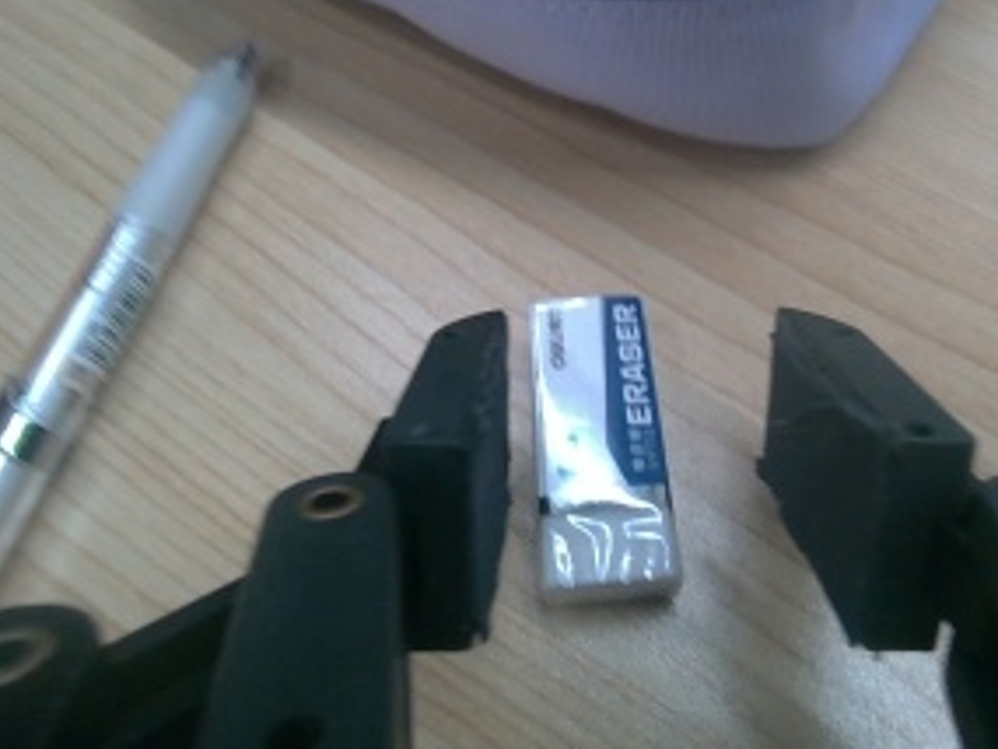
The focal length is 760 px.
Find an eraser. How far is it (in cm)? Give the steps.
Pixel: (607, 442)
Endpoints: (596, 299), (612, 600)
Span in pixels = √((612 - 596)² + (600 - 299)²) = 301 px
Real span ≈ 4.3 cm
Distance from the camera = focal length × real span / span in pixels = 760 × 4.3 / 301 = 10.9 cm
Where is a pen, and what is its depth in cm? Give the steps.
Pixel: (61, 383)
Endpoints: (11, 378), (82, 423)
Span in pixels = √((82 - 11)² + (423 - 378)²) = 84 px
Real span ≈ 1.2 cm
Distance from the camera = focal length × real span / span in pixels = 760 × 1.2 / 84 = 10.9 cm
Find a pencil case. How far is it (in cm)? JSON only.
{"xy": [625, 29], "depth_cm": 11.7}
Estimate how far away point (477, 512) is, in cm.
7.2
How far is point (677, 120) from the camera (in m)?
0.134
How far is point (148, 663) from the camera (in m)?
0.058
